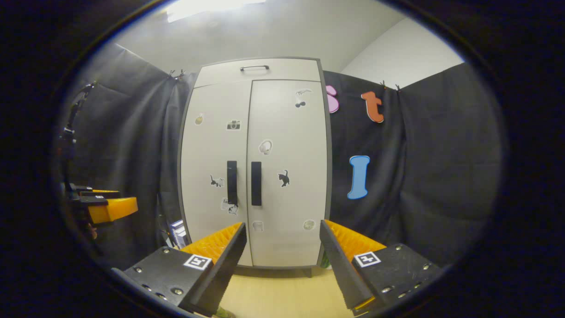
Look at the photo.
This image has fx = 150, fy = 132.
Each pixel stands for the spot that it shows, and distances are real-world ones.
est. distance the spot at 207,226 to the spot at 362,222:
96.6 cm
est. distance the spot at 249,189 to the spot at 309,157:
22.2 cm
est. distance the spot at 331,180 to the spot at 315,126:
20.9 cm
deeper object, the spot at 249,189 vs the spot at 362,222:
The spot at 362,222
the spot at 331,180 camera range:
46.7 cm
